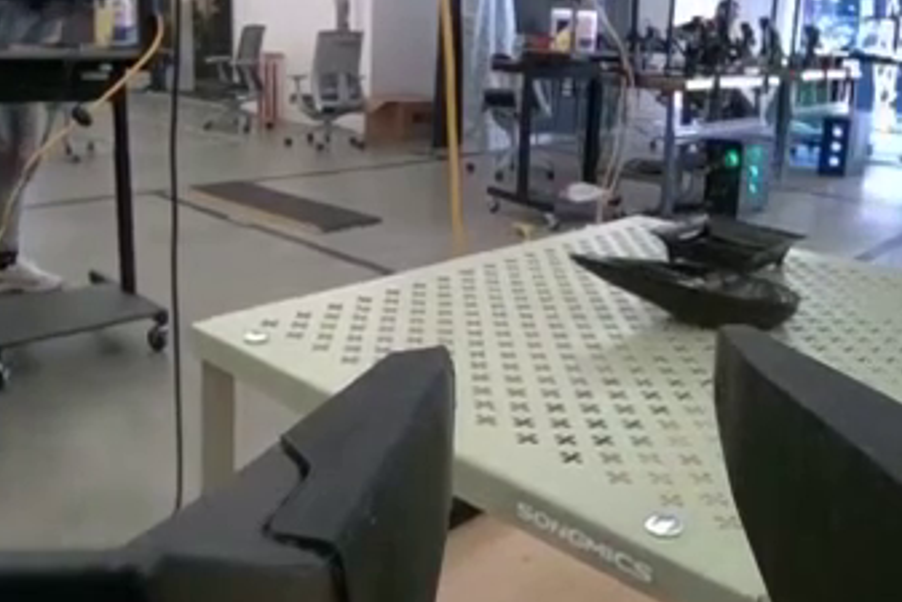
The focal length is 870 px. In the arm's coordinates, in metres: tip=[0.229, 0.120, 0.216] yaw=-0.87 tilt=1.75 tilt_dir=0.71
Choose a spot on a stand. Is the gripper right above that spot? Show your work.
Stand: at (517, 373)
Going straight down, the gripper lands: below the image
Gap right in the image ~ 0.000 m
Gap up in the image ~ 0.173 m
Image right, in the arm's axes = (cos(yaw), sin(yaw)) = (cos(-0.87), sin(-0.87)) = (0.645, -0.764)
Image up, in the arm's axes = (-sin(yaw), cos(yaw)) = (0.764, 0.645)
Move = gap right * image right + gap up * image up = 0.000 * (0.645, -0.764) + 0.173 * (0.764, 0.645) = (0.132, 0.112) m
Goal = tip + move = (0.229, 0.120) + (0.132, 0.112) = (0.361, 0.232) m
Distance to move = sqrt(0.132**2 + 0.112**2) = 0.173 m
Lined up (within 0.02 m)? 0.173 >= 0.02, so no
